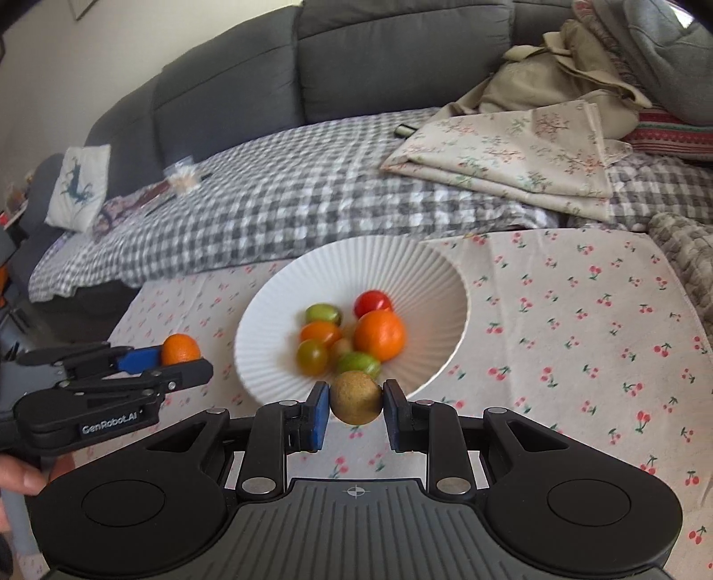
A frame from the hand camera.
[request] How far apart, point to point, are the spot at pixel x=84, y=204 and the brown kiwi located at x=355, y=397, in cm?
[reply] 145.1
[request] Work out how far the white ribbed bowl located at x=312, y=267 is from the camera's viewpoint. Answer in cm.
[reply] 35.8
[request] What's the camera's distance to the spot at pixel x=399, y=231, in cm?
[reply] 38.0
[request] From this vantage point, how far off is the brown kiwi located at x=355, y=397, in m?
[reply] 0.128
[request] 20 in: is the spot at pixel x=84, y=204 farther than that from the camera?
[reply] Yes.
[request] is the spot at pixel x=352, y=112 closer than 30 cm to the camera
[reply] No.
